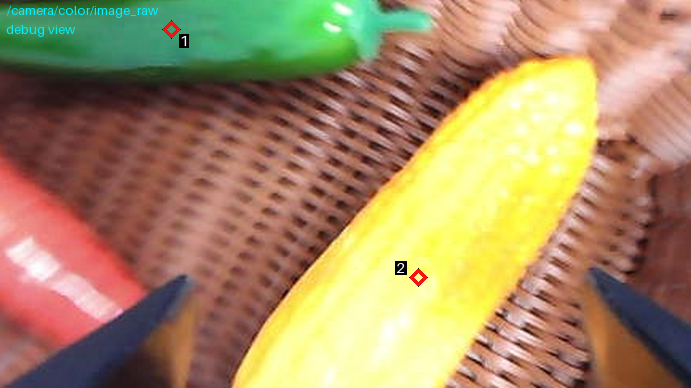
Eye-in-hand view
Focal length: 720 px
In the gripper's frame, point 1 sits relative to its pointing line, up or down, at 0.018 m up.
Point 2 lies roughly 0.062 m from the fingertips.
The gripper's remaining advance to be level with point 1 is 0.112 m.
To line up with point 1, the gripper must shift left.
